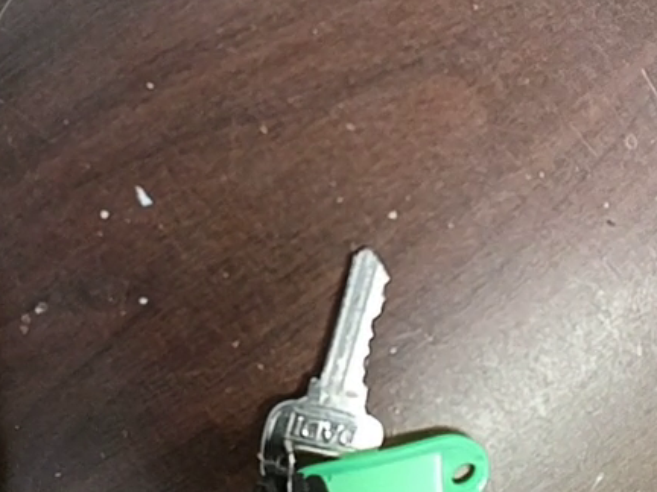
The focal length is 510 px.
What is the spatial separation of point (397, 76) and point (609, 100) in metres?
0.056

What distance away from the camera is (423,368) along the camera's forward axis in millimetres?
107

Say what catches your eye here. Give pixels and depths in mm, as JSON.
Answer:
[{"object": "green tag", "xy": [394, 483], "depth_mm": 101}, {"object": "silver key", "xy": [347, 346], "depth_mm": 104}]

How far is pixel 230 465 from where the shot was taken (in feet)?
0.337

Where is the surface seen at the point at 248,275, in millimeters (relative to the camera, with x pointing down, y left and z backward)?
(6, 16, -103)

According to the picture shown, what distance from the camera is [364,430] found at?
0.343 ft

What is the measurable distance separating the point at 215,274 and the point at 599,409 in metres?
0.098

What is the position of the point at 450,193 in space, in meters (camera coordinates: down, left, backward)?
(-0.011, -0.026, -0.107)

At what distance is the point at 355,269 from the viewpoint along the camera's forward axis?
105 millimetres

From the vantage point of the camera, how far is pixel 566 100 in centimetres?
11.0

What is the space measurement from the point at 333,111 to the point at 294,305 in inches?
1.62

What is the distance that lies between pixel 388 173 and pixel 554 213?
0.040 m

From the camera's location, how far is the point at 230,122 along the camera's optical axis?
10.2 cm

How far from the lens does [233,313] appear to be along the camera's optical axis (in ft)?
0.337

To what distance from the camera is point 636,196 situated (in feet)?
0.369
